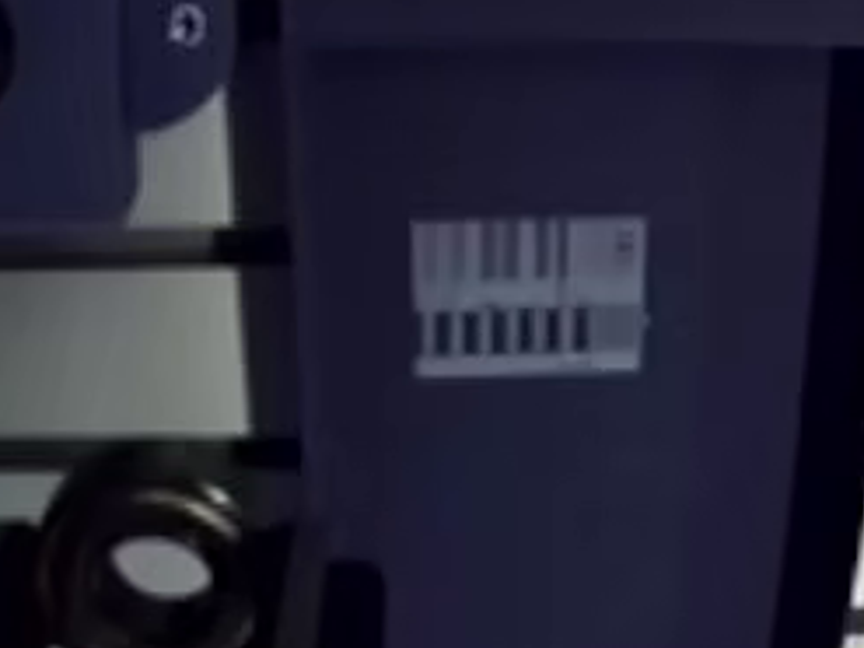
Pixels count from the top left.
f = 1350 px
The estimated width of the white barcode label is 35 mm.
The range from the camera to the white barcode label is 287 mm.
Measured along its longest side, the white barcode label is about 51 mm.
